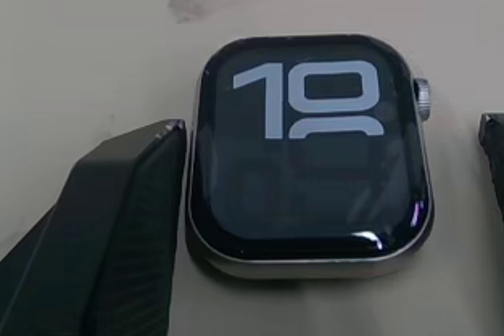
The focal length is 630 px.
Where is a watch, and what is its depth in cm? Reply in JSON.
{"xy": [309, 176], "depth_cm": 8.8}
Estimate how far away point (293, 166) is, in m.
0.089
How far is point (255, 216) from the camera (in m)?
0.085
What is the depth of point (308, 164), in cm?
8.9
